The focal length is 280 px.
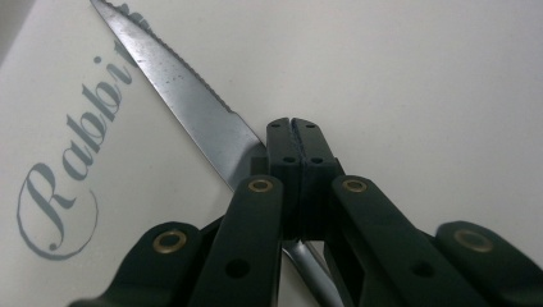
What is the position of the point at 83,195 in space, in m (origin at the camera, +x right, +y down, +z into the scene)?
(-0.072, 0.016, 0.106)

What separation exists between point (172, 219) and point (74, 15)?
9.3cm

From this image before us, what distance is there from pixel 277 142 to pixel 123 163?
2.47 inches

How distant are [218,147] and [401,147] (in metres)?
0.075

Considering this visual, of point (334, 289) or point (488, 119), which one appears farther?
point (488, 119)

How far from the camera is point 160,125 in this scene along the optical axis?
11.1 cm

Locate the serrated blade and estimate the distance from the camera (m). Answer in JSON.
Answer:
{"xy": [173, 83], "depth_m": 0.113}

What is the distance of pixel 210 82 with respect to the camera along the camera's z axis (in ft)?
0.375

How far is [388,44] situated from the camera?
0.397 feet

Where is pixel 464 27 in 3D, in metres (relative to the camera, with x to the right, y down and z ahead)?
(0.087, -0.057, 0.124)

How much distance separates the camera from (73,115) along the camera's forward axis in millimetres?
109

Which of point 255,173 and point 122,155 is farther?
point 122,155

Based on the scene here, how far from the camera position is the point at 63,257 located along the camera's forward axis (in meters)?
0.103

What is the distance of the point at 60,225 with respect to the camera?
0.104 metres

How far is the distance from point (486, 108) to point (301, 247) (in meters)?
0.101

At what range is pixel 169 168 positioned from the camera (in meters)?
0.109

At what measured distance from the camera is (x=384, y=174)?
0.114m
